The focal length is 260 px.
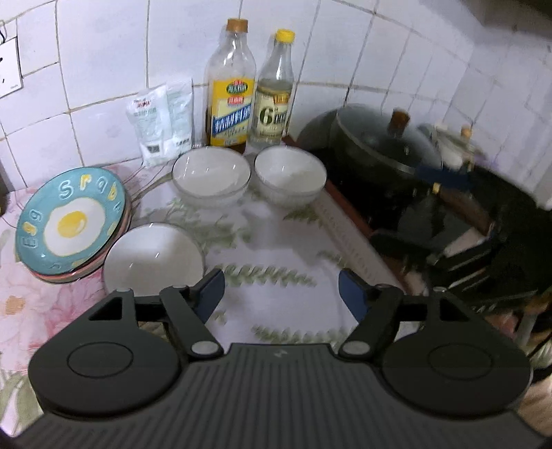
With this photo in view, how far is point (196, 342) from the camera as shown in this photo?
0.06 metres

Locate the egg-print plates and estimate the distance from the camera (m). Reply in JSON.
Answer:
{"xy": [70, 221], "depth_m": 0.296}

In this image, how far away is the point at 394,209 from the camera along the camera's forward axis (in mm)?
484

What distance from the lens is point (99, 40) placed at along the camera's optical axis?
25.4 centimetres

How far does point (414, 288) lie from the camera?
0.36 metres

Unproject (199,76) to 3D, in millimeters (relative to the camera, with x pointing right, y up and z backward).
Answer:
(-136, 243, -395)

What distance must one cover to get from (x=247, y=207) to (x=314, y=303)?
0.599 feet

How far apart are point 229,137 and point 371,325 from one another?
0.44m

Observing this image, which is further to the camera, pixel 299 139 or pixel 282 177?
pixel 299 139

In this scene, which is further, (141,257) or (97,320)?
(141,257)

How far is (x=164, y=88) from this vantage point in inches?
14.21

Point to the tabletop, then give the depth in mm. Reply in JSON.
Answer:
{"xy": [276, 249], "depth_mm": 370}

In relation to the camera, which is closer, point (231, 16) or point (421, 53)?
point (231, 16)

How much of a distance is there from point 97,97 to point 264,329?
1.448ft

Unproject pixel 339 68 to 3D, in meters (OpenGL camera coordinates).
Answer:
(0.144, 0.330, -0.508)

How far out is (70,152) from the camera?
1.173ft

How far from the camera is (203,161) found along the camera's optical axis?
1.324 feet

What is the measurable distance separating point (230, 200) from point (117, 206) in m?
0.17

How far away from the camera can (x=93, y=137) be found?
14.51 inches
